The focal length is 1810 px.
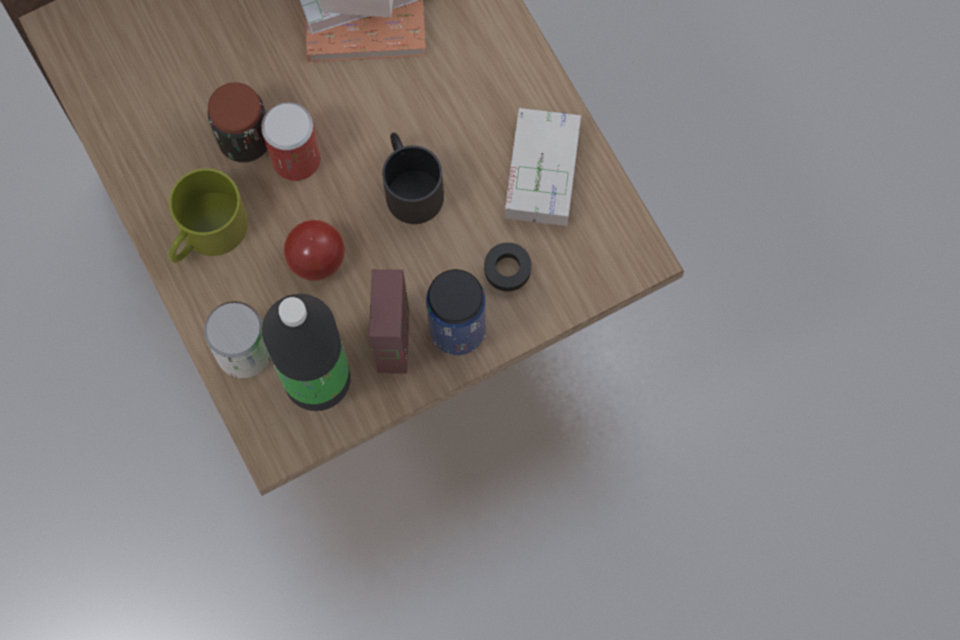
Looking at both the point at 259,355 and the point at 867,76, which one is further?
the point at 867,76

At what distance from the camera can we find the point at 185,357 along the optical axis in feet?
9.889

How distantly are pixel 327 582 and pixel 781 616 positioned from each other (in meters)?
0.727

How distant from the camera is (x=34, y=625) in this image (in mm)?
2891

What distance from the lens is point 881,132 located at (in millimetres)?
3120

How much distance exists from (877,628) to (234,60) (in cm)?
134.6

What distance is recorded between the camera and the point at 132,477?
2.957m

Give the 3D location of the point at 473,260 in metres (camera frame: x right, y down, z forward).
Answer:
(-0.009, -0.079, 2.407)

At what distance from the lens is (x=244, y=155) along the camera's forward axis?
7.932ft

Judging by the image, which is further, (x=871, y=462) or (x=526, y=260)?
(x=871, y=462)

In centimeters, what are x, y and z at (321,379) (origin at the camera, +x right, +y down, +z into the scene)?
(-19.3, 7.3, 221.1)

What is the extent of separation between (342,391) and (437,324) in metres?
0.168

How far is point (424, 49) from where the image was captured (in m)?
2.477

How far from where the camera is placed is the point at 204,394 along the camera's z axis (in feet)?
9.830

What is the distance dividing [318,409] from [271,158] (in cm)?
34.1

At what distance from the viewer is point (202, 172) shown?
235.9 centimetres

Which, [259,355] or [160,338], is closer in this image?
[259,355]
